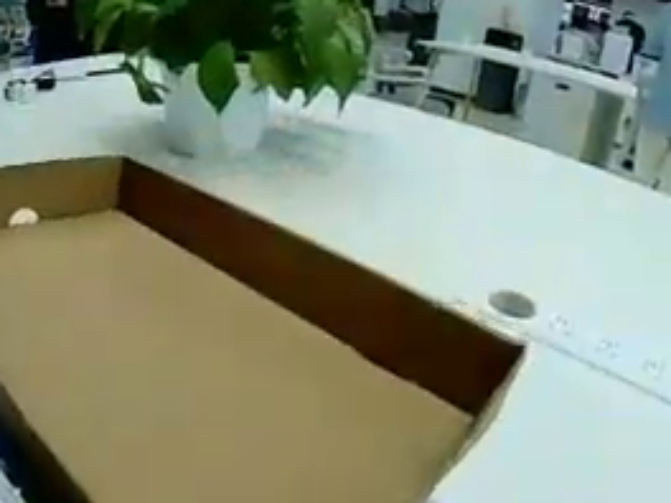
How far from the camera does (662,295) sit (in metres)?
0.46

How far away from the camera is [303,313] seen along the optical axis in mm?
251

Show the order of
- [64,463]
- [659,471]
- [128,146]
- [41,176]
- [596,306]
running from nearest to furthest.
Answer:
[64,463]
[659,471]
[41,176]
[596,306]
[128,146]

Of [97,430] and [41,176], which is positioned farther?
[41,176]

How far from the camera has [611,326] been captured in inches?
15.99

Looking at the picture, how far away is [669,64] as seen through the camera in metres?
2.05

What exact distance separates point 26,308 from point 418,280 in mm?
309

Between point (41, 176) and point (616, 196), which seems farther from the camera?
point (616, 196)

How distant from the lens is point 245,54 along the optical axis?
0.57 metres

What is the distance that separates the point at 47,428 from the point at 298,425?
0.09 metres

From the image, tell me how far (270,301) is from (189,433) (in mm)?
101

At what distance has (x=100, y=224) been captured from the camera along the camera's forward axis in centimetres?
31.4

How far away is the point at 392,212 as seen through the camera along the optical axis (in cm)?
56.7

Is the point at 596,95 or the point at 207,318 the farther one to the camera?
the point at 596,95

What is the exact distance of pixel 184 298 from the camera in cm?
25.0

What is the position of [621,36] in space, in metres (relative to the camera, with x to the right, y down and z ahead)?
(2.704, -2.131, 4.345)

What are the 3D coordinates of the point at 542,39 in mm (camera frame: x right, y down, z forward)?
(2125, -2261, 5009)

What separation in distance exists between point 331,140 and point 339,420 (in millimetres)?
644

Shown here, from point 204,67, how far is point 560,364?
0.44 metres

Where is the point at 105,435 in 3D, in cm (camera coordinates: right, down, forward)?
(-7.7, 6.0, 15.9)

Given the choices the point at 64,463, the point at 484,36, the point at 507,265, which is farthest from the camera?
the point at 484,36

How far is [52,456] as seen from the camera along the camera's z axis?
146 mm

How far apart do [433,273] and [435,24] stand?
5.55 meters
